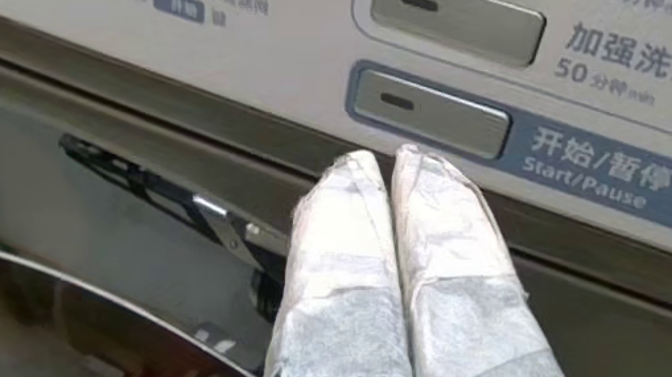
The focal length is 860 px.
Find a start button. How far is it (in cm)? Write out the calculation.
Position in the image: (432, 116)
Endpoints: (352, 88), (506, 140)
Size in the image = sqrt((506 - 352)**2 + (140 - 88)**2) = 163 px
Real size ~ 3.0 cm
Depth = focal length * real size / size in the image = 860 * 3.0 / 163 = 15.8 cm
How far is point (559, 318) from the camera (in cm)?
17.4
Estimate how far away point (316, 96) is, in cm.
16.4
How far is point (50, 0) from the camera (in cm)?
17.6
